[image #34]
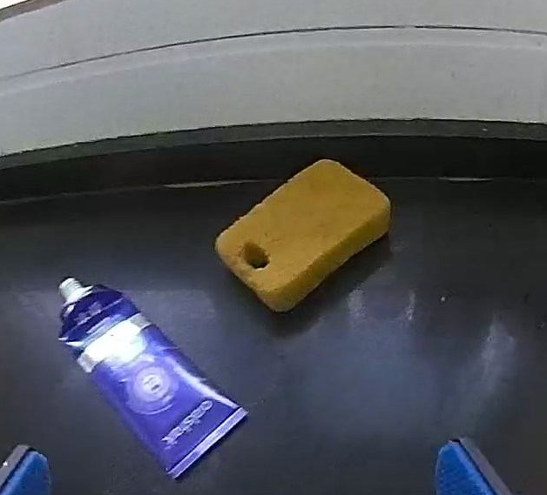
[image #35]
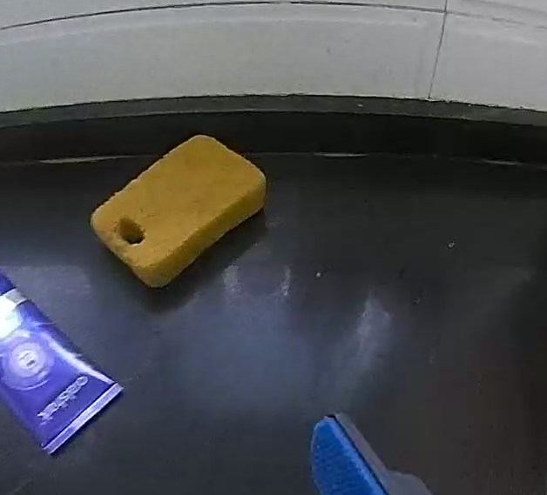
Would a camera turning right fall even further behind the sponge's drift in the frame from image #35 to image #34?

No

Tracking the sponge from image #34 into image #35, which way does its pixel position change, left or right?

Left

